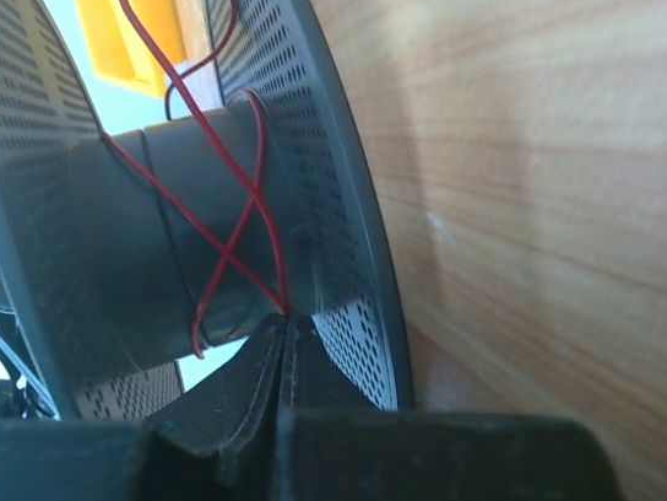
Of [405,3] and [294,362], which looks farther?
[294,362]

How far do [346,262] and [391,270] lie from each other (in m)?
0.02

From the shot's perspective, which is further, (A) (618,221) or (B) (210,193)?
(B) (210,193)

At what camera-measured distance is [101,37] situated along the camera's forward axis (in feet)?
1.49

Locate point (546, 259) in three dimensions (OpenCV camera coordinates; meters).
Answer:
(0.022, 0.001, 0.056)

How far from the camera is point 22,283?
0.303 ft

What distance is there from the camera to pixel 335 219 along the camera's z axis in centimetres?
12.4

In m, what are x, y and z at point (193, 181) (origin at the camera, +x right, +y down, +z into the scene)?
(-0.042, -0.020, 0.153)

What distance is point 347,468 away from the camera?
0.03 metres

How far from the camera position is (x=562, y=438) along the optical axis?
0.109ft

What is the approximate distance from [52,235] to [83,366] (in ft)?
0.10

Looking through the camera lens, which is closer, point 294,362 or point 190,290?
point 294,362

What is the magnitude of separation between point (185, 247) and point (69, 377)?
0.06 m

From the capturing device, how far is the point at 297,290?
0.552ft

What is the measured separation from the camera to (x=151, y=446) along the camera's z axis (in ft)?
0.12

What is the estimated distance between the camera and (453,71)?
62 mm

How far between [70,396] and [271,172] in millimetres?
87
